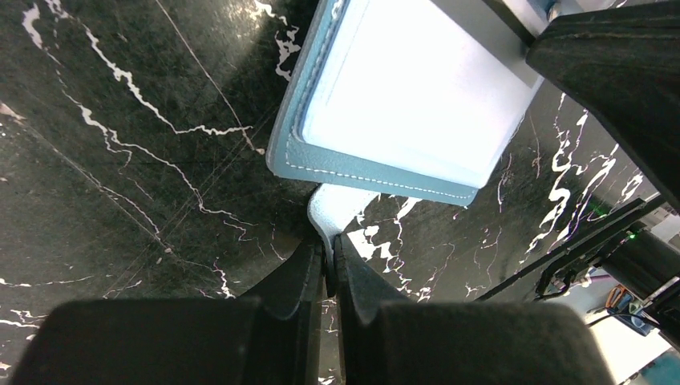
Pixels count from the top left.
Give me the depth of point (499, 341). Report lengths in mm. Roughly 31 millimeters from the viewpoint.
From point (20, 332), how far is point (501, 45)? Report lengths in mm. Estimated: 183 millimeters.
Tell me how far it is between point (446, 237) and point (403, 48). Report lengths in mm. The distance is about 139 millimeters.
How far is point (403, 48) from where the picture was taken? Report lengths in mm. About 94 millimeters.
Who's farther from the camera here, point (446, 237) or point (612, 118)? Point (446, 237) is further away.
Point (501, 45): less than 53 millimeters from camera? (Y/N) N
